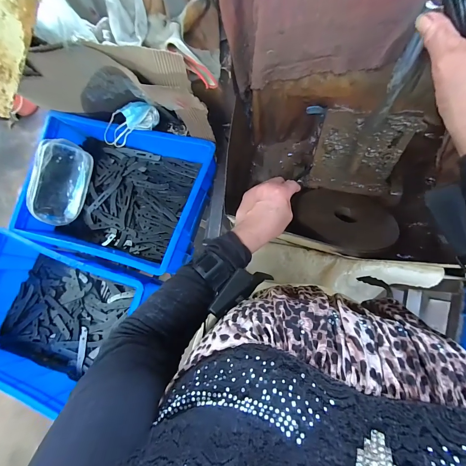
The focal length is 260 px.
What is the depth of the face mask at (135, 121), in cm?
57.8
